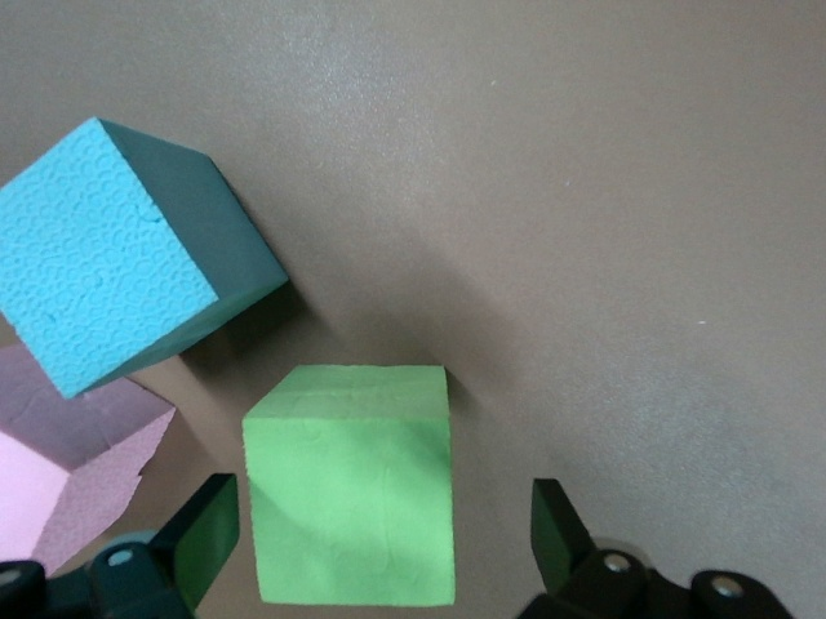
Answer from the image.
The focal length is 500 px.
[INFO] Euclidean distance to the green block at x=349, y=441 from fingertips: 0.035 m.
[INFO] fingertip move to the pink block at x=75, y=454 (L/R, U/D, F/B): 0.101 m to the left, 0.017 m up, 0.001 m back.
